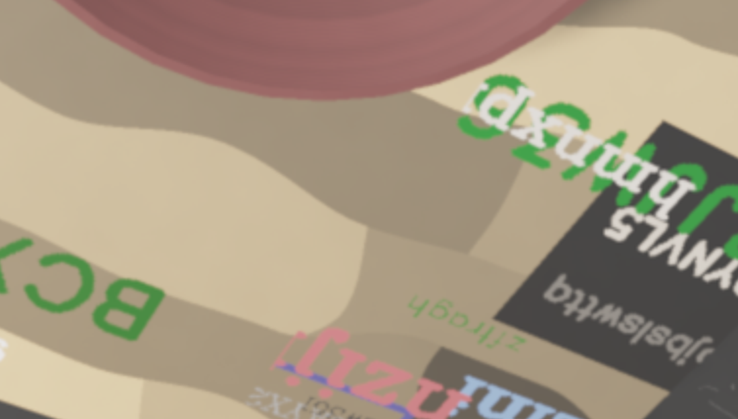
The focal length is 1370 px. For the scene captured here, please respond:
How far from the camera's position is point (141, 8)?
1.027 ft

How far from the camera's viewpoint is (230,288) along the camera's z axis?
0.40 meters

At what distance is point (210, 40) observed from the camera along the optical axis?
1.045 ft

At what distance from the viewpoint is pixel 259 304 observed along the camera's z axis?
0.40m

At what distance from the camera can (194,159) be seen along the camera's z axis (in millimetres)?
366

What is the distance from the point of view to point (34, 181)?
370 millimetres

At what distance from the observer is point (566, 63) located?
13.72 inches
